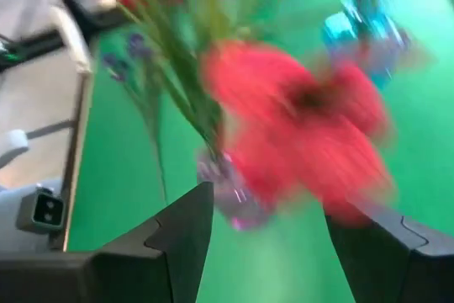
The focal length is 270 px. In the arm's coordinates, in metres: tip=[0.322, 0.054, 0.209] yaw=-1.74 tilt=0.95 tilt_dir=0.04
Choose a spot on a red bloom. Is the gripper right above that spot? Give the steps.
Red bloom: pixel (316, 146)
Going straight down, the gripper lands at: (314, 271)
Gap right in the image: about 0.019 m
Gap up in the image: about -0.002 m
Image right, in the arm's axes = (cos(yaw), sin(yaw)) = (cos(-1.74), sin(-1.74)) = (-0.168, -0.986)
Image up, in the arm's axes = (-sin(yaw), cos(yaw)) = (0.986, -0.168)
Move = gap right * image right + gap up * image up = 0.019 * (-0.168, -0.986) + (-0.002) * (0.986, -0.168) = (-0.005, -0.018) m
Goal = tip + move = (0.322, 0.054) + (-0.005, -0.018) = (0.317, 0.036) m
Distance to move = sqrt((-0.005)^2 + (-0.018)^2) = 0.019 m
Lined up (within 0.02 m)? 0.019 < 0.02, so yes
